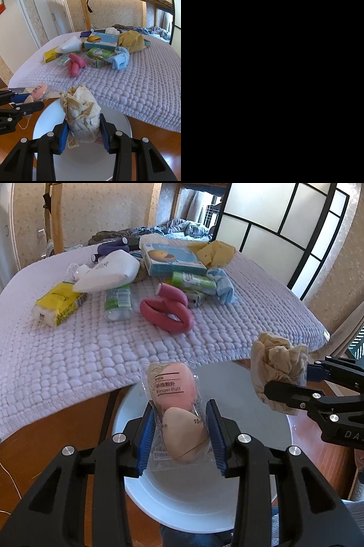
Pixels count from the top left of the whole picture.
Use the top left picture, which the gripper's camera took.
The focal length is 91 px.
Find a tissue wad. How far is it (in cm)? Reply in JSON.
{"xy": [82, 112], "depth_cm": 9.3}
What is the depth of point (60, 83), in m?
0.210
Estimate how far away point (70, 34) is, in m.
0.466
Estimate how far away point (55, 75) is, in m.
0.235
